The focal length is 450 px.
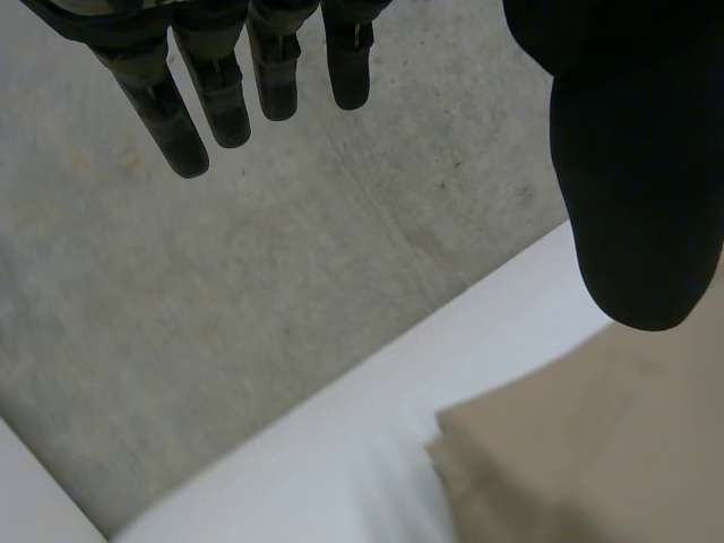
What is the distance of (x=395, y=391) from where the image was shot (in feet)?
1.797

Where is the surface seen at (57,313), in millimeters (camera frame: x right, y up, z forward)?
(-399, -50, 574)

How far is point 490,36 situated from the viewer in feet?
2.150

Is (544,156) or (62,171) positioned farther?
(544,156)

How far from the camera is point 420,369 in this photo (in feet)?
1.846

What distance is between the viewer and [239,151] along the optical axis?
1.971 feet

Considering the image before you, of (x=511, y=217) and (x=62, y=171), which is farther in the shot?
(x=511, y=217)

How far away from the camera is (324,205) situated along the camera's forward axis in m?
0.628

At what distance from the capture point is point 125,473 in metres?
0.605

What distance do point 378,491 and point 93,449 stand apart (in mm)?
417

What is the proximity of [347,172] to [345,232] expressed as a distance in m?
0.085

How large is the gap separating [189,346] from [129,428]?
5.39 inches

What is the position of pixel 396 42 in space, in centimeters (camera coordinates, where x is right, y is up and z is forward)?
(4.8, 33.2, 63.0)

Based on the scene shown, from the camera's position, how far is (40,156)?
55.6 cm

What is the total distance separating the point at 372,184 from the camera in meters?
0.639

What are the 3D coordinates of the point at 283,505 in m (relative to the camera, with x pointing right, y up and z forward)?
(-0.084, -0.242, 0.465)

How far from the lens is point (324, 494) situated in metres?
0.450

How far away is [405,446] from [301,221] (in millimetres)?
329

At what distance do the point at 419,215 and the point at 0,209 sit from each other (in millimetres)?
548

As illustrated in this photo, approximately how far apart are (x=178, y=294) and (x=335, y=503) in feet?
1.123
